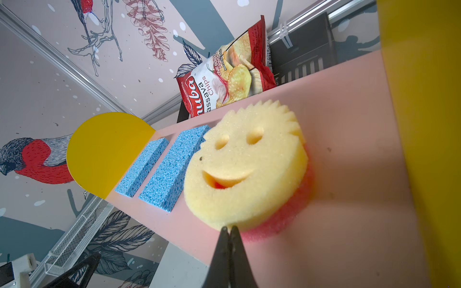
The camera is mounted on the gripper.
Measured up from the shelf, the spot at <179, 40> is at 11.4 cm.
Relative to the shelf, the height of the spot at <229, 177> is 3.3 cm.
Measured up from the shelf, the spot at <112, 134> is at 7.6 cm.
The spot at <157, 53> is 13.0 cm above the shelf.
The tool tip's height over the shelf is 2.9 cm.
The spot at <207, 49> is 5.5 cm above the shelf.
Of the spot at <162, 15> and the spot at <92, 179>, the spot at <92, 179> is lower.
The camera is 11.0 cm above the shelf.
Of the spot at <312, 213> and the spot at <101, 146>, the spot at <312, 213> is lower.
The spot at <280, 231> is 0.0 cm above the shelf.
